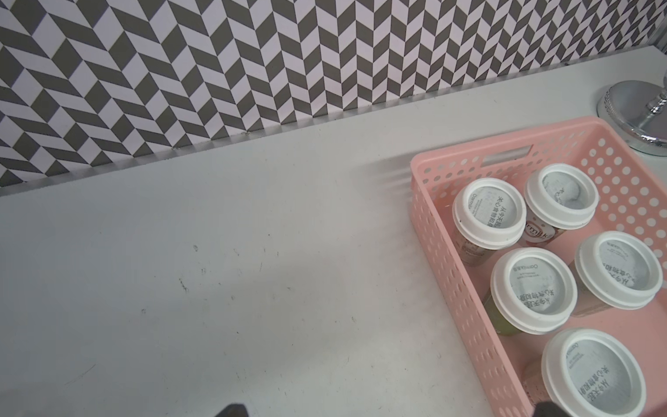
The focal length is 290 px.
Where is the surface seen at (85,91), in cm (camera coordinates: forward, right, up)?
(39.4, -27.4, 11.9)

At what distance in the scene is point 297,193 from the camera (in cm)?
39.7

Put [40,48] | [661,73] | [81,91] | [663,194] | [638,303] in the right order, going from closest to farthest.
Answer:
1. [638,303]
2. [663,194]
3. [40,48]
4. [81,91]
5. [661,73]

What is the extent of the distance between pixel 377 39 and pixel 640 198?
0.379m

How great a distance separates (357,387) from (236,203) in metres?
0.252

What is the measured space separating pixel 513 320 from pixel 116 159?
525 mm

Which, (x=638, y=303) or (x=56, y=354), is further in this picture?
(x=56, y=354)

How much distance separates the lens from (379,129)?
454 millimetres

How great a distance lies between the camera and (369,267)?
0.332m

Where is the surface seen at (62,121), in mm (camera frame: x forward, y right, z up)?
(410, -312, 91)

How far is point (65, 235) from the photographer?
0.387 m

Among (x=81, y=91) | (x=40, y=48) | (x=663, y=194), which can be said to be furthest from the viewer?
(x=81, y=91)

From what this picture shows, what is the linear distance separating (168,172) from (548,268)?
45.5 cm

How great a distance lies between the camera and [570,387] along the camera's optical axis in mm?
182

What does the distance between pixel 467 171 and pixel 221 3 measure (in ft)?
1.053

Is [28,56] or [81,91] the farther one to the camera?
[81,91]

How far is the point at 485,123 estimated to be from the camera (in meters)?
0.450

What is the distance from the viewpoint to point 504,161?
1.105ft

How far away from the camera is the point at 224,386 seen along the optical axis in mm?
277

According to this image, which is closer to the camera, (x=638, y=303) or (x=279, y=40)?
(x=638, y=303)

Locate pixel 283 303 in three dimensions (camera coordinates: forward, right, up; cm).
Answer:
(31.7, -5.1, -9.8)

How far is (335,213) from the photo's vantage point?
378mm

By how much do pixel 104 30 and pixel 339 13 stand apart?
25.0cm
